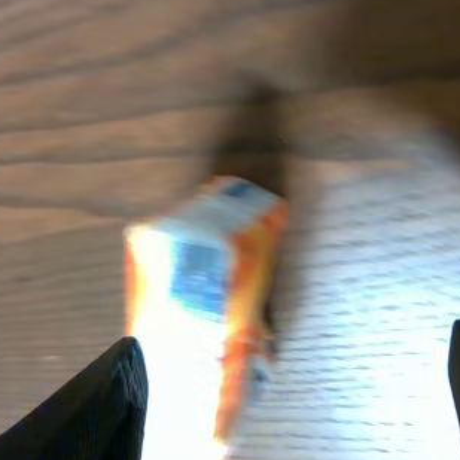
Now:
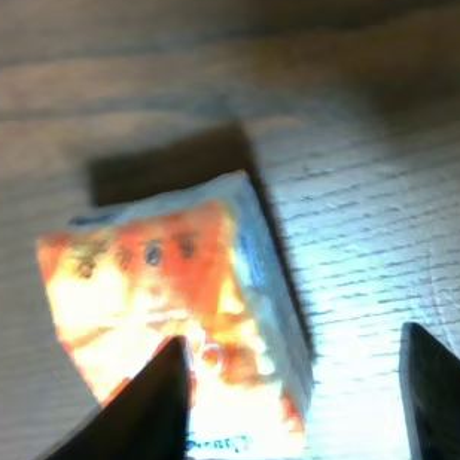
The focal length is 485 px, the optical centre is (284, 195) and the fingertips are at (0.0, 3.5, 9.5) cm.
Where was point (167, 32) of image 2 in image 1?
[281, 83]
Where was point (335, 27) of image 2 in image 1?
[435, 78]
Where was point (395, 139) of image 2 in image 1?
out of view
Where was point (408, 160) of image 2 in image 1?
out of view
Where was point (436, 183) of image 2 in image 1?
out of view
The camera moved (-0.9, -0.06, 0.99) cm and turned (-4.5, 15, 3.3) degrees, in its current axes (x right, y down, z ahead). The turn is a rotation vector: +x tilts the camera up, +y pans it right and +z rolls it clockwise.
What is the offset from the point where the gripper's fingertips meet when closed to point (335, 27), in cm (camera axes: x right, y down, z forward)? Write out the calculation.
In image 1: (435, 78)
Lens distortion: small
With the camera's turn undone = (435, 78) rotated by (4.5, -15, -3.3) degrees = (297, 38)
Disparity in x = 297 - 335 = -38 px
Pixels from centre = 297 - 284 = 13 px
Depth = (focal length × move right - pixels from centre × move ahead) / disparity = (485 × (-0.9) - 13 × 0.99) / (-38) = (-436.5 - 12.87) / (-38) = -449.37 / (-38) = 11.8 cm
Right of the camera = (x - centre x) × depth / focal length = (335 - 284) × 11.8 / 485 = 1.2 cm
Down from the camera = (y - centre y) × depth / focal length = (27 - 195) × 11.8 / 485 = -4.1 cm
From the fingertips = (right, down, depth) - fingertips = (1.2, -4.1, 11.8) - (0.0, 3.5, 9.5) = (1.2, -7.6, 2.3) cm
If I closed now, would that point be between the fingertips? no
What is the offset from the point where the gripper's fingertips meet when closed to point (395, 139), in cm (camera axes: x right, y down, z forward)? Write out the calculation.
In image 1: out of view, so can't triangulate
Depth ≈ 12.8 cm
Right of the camera = (x - centre x) × depth / focal length = (395 - 284) × 12.8 / 485 = 2.9 cm
Down from the camera = (y - centre y) × depth / focal length = (139 - 195) × 12.8 / 485 = -1.5 cm
From the fingertips = (right, down, depth) - fingertips = (2.9, -1.5, 12.8) - (0.0, 3.5, 9.5) = (2.9, -5.0, 3.3) cm
If I closed now, would that point be between the fingertips? no
